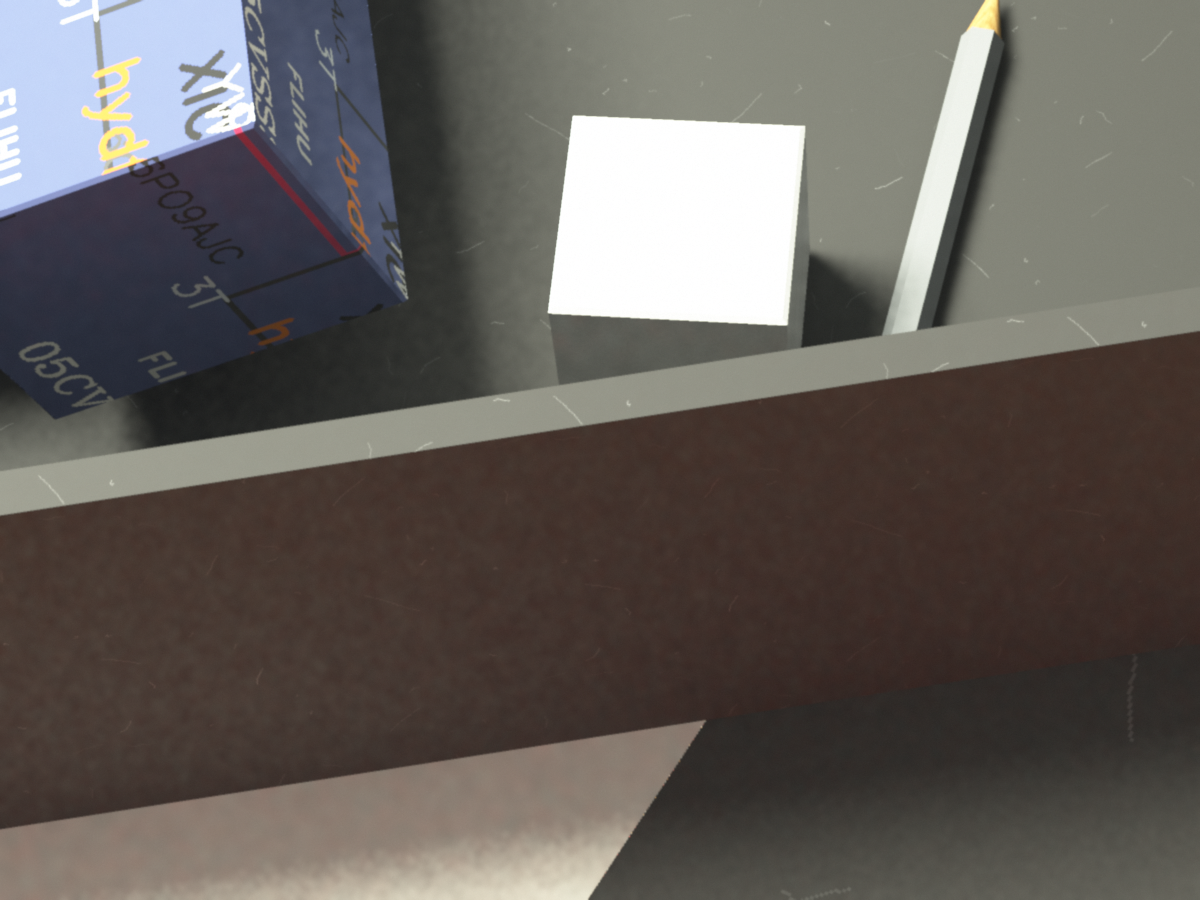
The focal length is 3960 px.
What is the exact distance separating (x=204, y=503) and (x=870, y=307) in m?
0.192

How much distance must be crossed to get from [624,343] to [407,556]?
0.301 ft

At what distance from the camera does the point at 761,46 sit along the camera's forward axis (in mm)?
859

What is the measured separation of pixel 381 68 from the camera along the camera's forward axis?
0.863 m

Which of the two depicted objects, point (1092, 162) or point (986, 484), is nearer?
point (986, 484)

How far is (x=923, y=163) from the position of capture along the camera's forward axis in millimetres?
841

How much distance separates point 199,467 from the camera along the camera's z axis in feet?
2.228

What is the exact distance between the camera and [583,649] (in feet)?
2.458

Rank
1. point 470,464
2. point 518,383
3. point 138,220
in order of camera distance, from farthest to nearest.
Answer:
point 518,383, point 138,220, point 470,464

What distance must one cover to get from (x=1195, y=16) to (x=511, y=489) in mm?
239

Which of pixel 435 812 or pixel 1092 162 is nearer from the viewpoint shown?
pixel 435 812

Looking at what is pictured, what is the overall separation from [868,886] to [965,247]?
0.145 m

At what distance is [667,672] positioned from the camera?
30.00 inches

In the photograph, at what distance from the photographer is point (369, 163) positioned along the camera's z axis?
2.554 ft

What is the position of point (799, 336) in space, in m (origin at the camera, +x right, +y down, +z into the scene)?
(0.041, -0.023, 0.812)

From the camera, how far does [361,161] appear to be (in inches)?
30.46

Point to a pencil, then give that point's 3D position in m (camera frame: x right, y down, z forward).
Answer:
(947, 174), at (0.073, -0.058, 0.829)

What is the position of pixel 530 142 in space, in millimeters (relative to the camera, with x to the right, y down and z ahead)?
(-15, -66, 850)
